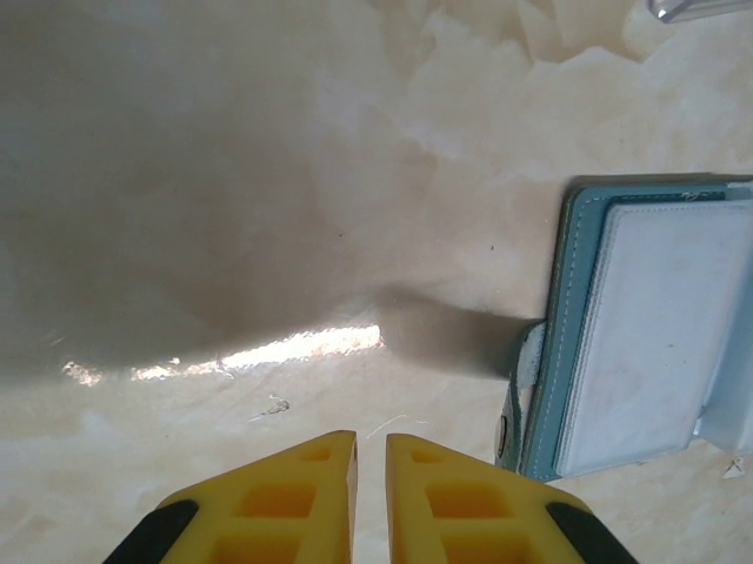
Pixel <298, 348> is zero centimetres above the floor.
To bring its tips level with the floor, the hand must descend four centimetres.
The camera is eleven centimetres above the floor.
